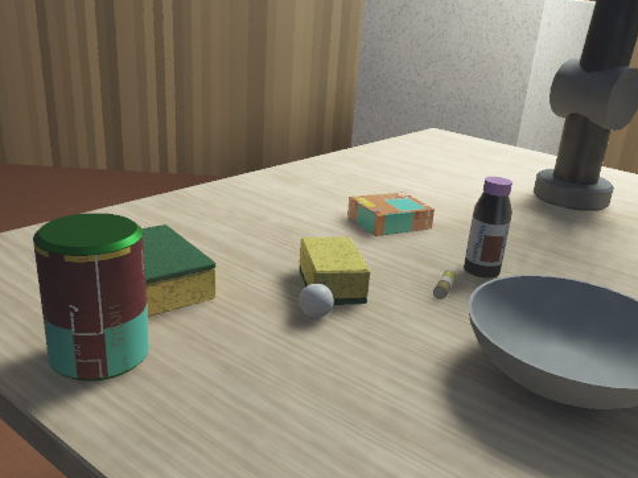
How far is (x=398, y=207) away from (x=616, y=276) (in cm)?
27.7

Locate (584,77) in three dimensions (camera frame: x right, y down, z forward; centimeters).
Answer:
(39.2, -23.9, 89.0)

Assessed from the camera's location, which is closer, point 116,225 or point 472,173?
point 116,225

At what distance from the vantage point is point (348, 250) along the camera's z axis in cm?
63.5

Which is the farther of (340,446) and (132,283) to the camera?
(132,283)

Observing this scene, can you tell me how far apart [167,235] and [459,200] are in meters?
0.48

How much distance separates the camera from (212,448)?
1.345 ft

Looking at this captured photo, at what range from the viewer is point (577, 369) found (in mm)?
515

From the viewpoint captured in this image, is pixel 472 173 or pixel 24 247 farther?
pixel 472 173

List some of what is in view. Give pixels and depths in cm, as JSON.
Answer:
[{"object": "box", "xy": [390, 213], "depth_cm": 77.5}, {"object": "bottle", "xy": [489, 229], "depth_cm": 66.1}, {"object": "sponge", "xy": [336, 268], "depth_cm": 59.2}, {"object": "can", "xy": [93, 295], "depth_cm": 44.0}]

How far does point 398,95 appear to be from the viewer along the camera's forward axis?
5.827 ft

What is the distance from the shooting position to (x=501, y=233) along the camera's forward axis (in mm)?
663

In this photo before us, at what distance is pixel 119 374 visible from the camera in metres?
0.47

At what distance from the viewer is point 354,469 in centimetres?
39.8

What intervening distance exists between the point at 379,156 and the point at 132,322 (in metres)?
0.76

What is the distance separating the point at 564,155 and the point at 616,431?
58.9cm

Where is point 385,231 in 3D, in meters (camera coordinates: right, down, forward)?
(0.085, -0.009, 0.779)

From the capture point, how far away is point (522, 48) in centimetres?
151.3
